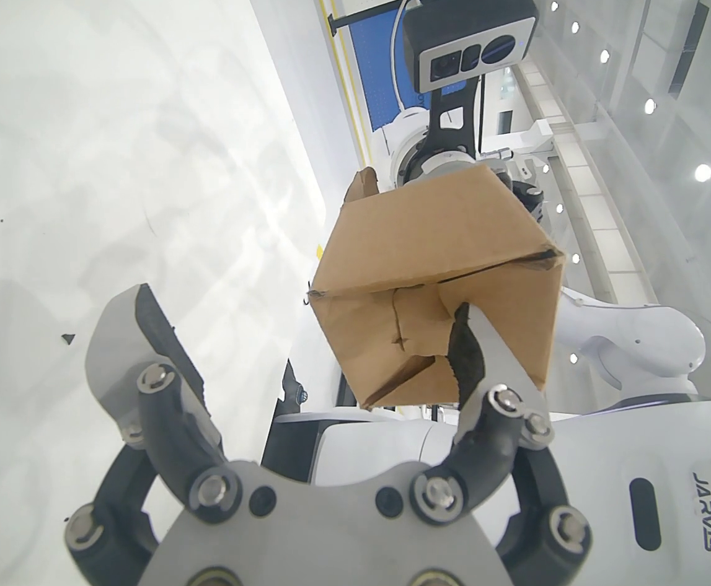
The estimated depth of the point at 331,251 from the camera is 5.0 in.
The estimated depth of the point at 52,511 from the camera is 6.0 in.
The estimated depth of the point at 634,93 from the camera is 168.7 in.
